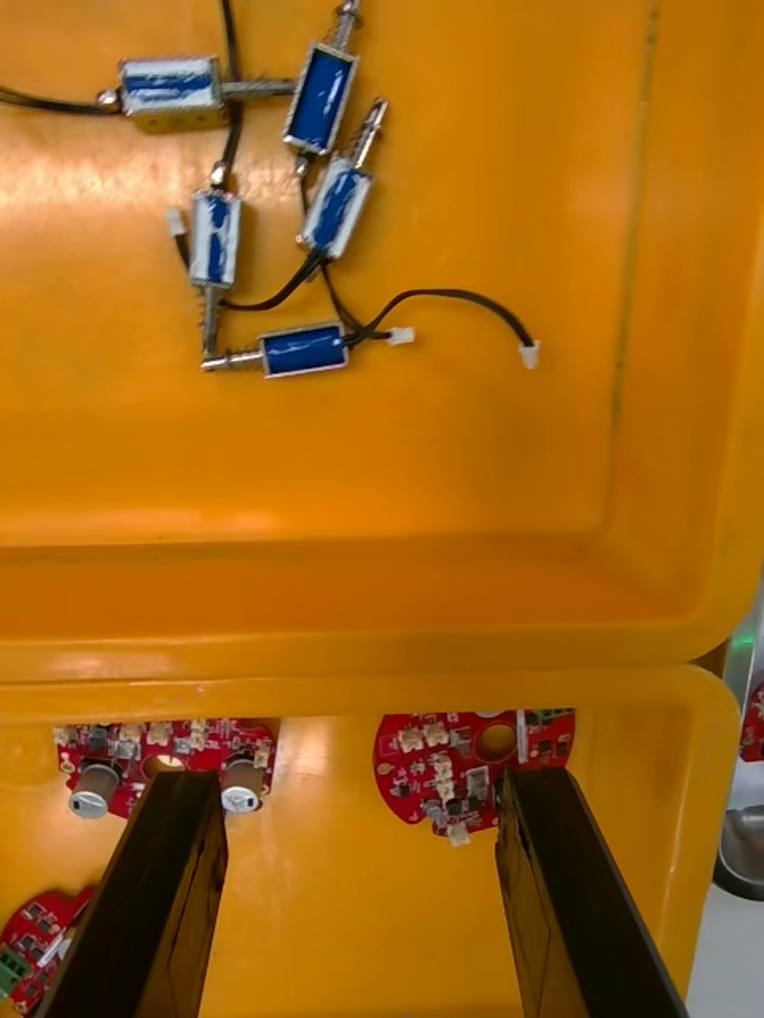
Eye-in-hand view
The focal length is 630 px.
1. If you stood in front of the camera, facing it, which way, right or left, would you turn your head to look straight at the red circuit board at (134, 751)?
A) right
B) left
A) right
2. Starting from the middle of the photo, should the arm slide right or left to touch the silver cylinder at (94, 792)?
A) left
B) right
A) left
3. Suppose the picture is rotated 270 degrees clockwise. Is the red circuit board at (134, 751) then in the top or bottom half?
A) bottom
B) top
A) bottom
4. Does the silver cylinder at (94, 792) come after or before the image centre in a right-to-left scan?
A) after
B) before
A) after
